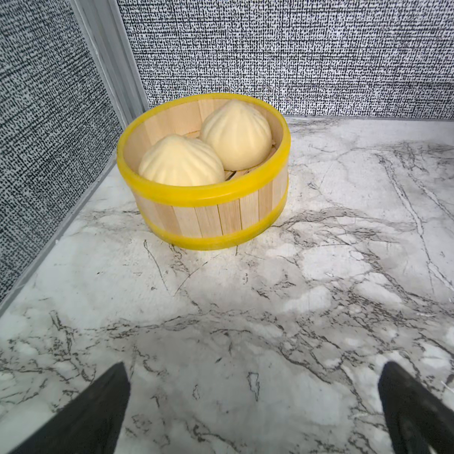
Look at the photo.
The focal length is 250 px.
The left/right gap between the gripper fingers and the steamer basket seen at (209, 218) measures 0.031 metres to the left.
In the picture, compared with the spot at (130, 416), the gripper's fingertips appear higher.
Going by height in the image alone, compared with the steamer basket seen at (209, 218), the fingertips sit lower.
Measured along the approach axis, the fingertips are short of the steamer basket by 0.124 metres.
